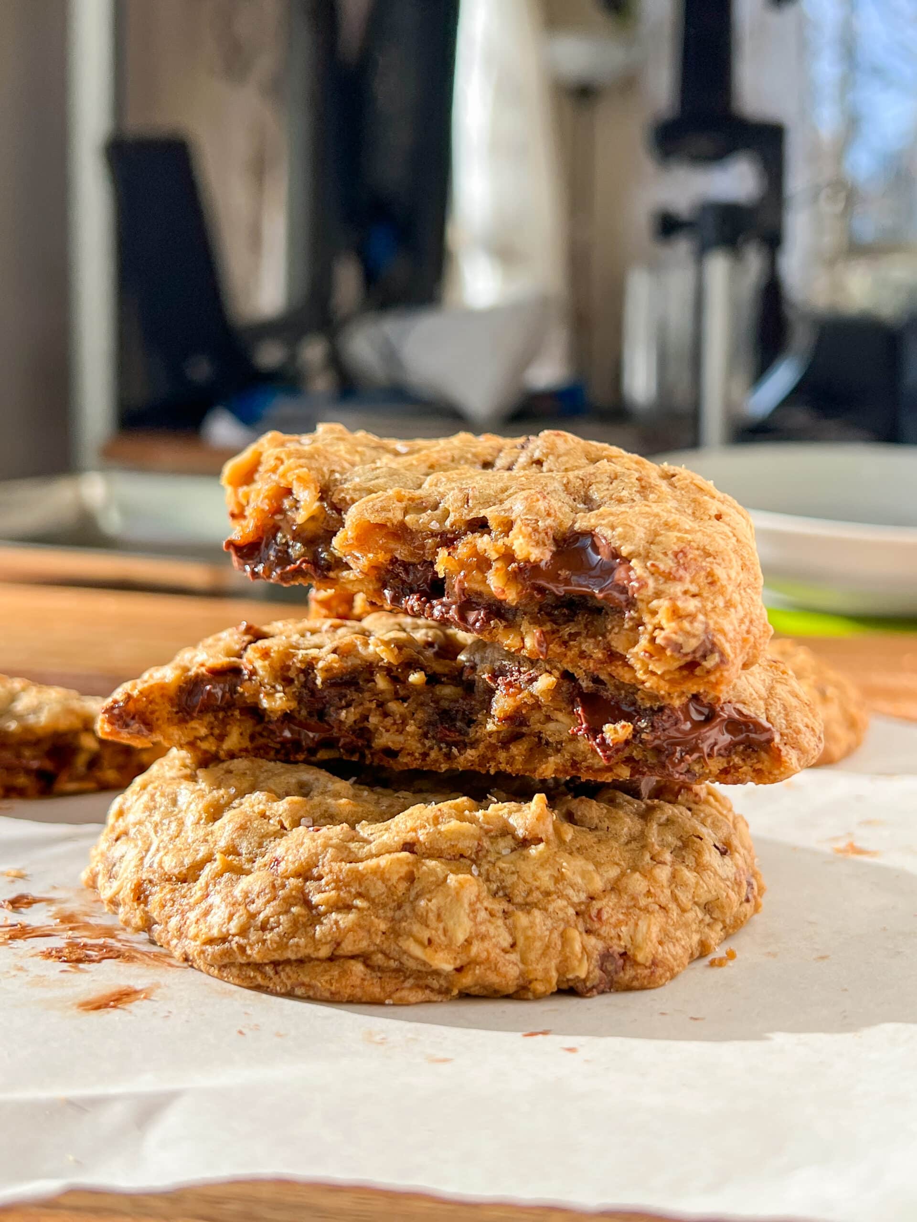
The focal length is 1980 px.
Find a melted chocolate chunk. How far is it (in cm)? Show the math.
Pixel: (674, 729)
Endpoints: (579, 716), (772, 738)
Apparent span = sqrt((772 - 579)^2 + (738 - 716)^2) = 194 px
True span: about 2.4 cm
Distance = focal length * true span / apparent span = 1980 * 2.4 / 194 = 24.5 cm
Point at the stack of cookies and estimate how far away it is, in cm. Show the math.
Pixel: (460, 731)
Endpoints: (87, 871), (765, 621)
Apparent span = sqrt((765 - 87)^2 + (871 - 621)^2) = 723 px
True span: about 9.2 cm
Distance = focal length * true span / apparent span = 1980 * 9.2 / 723 = 25.2 cm
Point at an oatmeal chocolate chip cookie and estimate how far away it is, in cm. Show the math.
Pixel: (451, 709)
Endpoints: (123, 684), (818, 733)
Apparent span = sqrt((818 - 123)^2 + (733 - 684)^2) = 697 px
True span: about 9.2 cm
Distance = focal length * true span / apparent span = 1980 * 9.2 / 697 = 26.1 cm
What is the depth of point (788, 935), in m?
0.27
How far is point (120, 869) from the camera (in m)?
0.27
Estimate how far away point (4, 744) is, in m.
0.31
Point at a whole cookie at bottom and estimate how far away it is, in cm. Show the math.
Pixel: (421, 882)
Endpoints: (93, 868), (758, 897)
Apparent span = sqrt((758 - 93)^2 + (897 - 868)^2) = 666 px
True span: about 8.4 cm
Distance = focal length * true span / apparent span = 1980 * 8.4 / 666 = 25.0 cm
